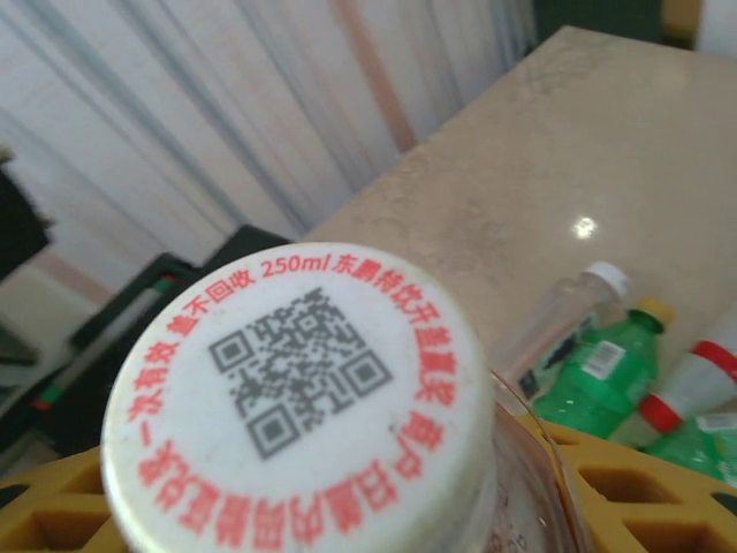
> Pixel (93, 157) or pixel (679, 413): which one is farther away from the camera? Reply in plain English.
I think pixel (93, 157).
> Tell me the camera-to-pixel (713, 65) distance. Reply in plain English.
About 552mm from the camera.
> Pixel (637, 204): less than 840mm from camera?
Yes
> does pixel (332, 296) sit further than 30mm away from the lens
Yes
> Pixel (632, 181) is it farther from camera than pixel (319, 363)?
Yes
